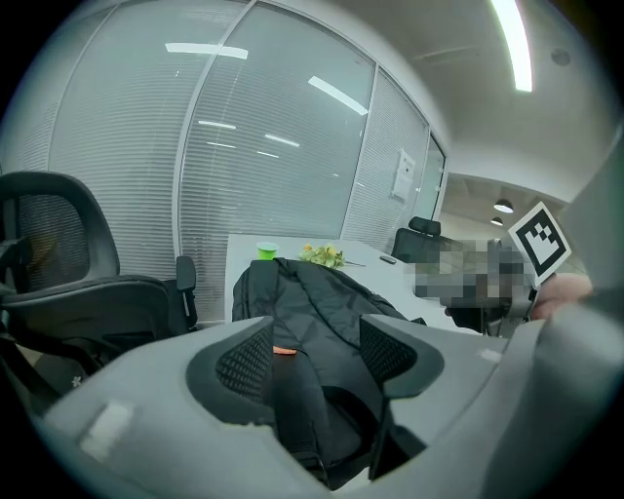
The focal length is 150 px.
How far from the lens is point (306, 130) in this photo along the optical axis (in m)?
0.73

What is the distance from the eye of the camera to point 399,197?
135.1cm

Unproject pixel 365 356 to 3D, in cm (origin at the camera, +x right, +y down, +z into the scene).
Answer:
(3.3, 6.9, 7.8)

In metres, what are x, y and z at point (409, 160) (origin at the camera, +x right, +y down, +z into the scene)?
(0.993, -0.914, 1.248)

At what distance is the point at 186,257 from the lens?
1.933 ft

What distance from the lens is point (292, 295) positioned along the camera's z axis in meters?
0.33

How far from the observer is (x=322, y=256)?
0.54m

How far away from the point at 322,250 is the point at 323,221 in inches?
20.26

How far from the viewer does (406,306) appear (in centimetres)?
40.9

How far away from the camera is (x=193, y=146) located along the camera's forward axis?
1.666 ft

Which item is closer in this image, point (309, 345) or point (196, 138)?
point (309, 345)

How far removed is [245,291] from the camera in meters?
0.25

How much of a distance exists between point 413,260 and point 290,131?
1503 mm

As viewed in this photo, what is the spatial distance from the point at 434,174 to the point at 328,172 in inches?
78.35

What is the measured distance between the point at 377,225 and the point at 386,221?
0.469 ft

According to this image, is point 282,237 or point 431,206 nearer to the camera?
point 282,237

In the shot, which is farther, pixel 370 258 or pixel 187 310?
pixel 370 258

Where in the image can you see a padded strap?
(298, 390)
